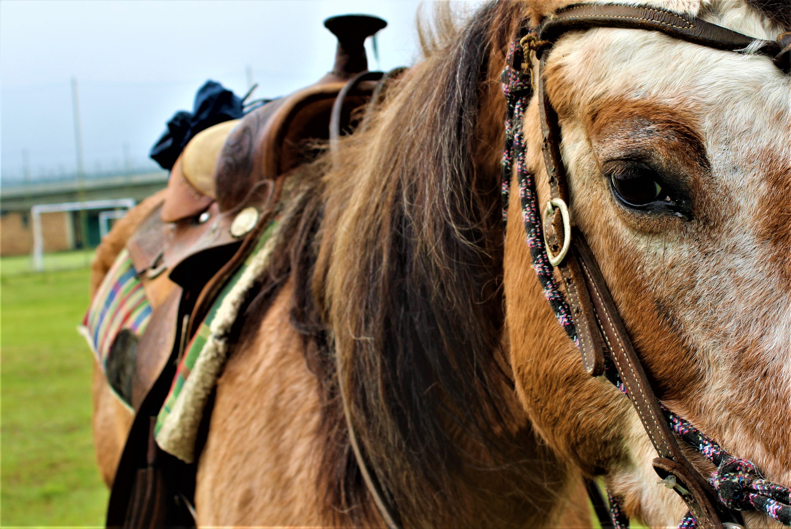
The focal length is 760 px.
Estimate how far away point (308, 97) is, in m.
0.905
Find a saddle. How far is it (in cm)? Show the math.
Position in the image: (217, 248)
Endpoints: (107, 521), (328, 19)
Size in pixels = sqrt((328 - 107)^2 + (521 - 19)^2) = 548 px
Physical size ≈ 66.5 cm
Distance = focal length * physical size / size in pixels = 760 * 66.5 / 548 = 92.2 cm
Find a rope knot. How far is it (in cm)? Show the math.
Position in the image: (735, 483)
Endpoints: (732, 459), (739, 510)
Size in pixels = sqrt((739 - 732)^2 + (510 - 459)^2) = 51 px
Physical size ≈ 3.5 cm
Distance = focal length * physical size / size in pixels = 760 * 3.5 / 51 = 52.2 cm
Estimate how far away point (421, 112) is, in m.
0.697
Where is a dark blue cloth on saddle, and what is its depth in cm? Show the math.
Position in the image: (196, 121)
Endpoints: (153, 158), (232, 92)
Size in pixels = sqrt((232 - 153)^2 + (158 - 92)^2) = 103 px
Physical size ≈ 17.0 cm
Distance = focal length * physical size / size in pixels = 760 * 17.0 / 103 = 125.4 cm
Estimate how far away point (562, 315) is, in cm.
57.9
